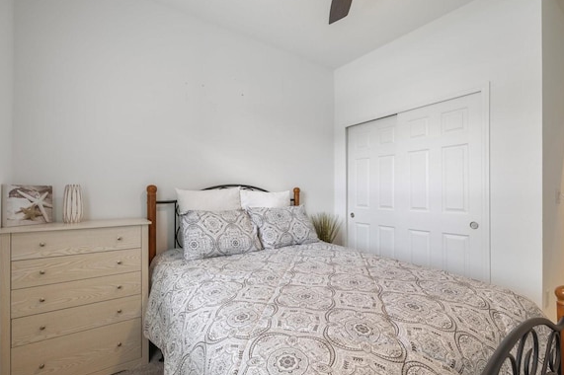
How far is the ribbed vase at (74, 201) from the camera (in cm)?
182.9
